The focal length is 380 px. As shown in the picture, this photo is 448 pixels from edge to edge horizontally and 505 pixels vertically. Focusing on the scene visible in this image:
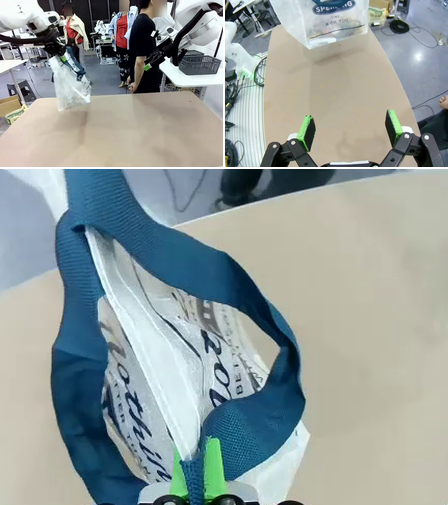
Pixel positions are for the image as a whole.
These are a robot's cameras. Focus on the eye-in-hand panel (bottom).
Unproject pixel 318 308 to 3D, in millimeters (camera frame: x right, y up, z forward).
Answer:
(140, 45, 549)

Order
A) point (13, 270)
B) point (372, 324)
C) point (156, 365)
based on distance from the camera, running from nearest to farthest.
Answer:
point (156, 365) → point (372, 324) → point (13, 270)

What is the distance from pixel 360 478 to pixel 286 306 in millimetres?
289

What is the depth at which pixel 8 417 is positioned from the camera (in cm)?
46.2

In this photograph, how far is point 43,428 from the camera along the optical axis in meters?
0.470

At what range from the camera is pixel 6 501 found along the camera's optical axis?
0.445 metres

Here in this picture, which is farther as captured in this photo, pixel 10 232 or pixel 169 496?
pixel 10 232

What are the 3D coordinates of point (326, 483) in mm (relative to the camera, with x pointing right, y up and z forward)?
(157, -217, 521)

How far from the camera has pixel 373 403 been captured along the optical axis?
546 mm

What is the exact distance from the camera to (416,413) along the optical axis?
55.6 centimetres

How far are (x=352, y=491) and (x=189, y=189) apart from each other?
3.915 feet

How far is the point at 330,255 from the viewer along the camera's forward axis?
1.843 ft

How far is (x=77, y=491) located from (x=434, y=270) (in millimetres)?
678

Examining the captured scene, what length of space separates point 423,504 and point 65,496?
0.582 meters

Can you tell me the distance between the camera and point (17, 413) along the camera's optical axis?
465mm

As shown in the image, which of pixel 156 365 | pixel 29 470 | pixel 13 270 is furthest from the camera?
pixel 13 270

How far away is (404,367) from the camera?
56.1 cm

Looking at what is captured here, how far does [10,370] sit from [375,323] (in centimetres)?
55.0

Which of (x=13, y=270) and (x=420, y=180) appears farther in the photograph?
(x=13, y=270)

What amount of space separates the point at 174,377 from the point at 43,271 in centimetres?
130.1

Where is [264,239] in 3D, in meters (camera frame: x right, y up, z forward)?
(0.061, 0.146, 0.549)

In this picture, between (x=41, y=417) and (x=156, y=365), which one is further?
(x=41, y=417)

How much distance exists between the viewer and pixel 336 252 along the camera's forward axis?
0.564m
